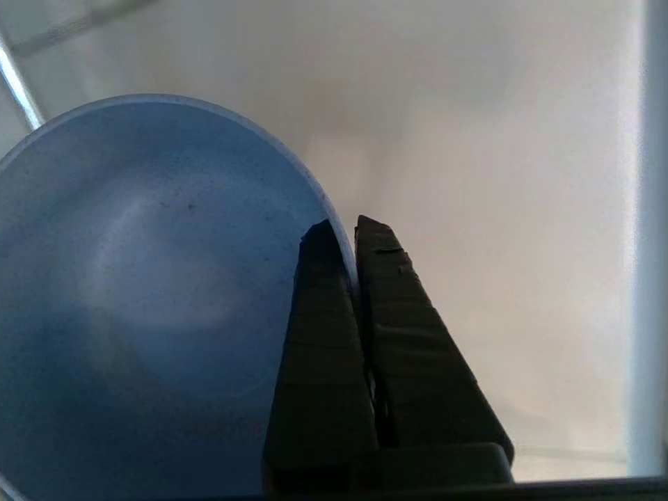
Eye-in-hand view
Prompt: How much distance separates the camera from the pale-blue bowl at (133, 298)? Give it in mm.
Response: 164 mm

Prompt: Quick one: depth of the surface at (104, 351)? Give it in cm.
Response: 16 cm

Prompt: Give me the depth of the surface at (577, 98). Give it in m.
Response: 0.18 m

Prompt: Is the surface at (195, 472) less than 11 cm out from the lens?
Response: nope

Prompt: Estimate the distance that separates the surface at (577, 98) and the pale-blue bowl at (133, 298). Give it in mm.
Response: 186 mm

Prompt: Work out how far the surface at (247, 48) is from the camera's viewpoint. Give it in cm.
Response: 20 cm

